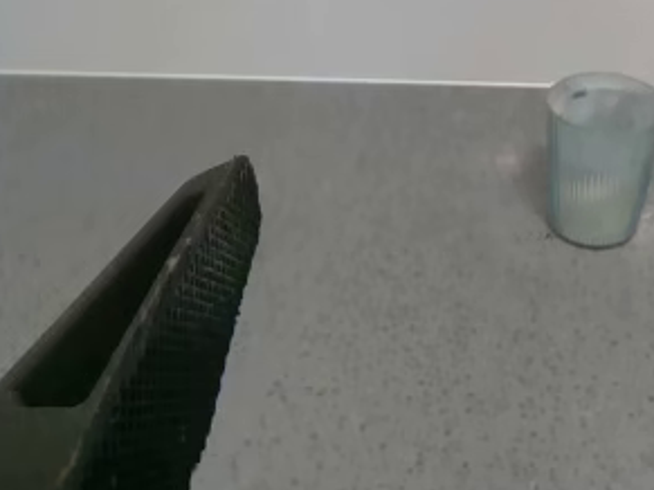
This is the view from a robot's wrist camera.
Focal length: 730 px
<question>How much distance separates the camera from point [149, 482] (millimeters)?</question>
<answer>87mm</answer>
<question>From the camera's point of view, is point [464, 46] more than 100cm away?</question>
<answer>no</answer>
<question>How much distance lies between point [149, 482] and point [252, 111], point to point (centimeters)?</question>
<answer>67.2cm</answer>
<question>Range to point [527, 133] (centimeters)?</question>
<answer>64.9cm</answer>
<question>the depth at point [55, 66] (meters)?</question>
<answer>0.849m</answer>
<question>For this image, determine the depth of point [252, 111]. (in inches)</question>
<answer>29.0in</answer>
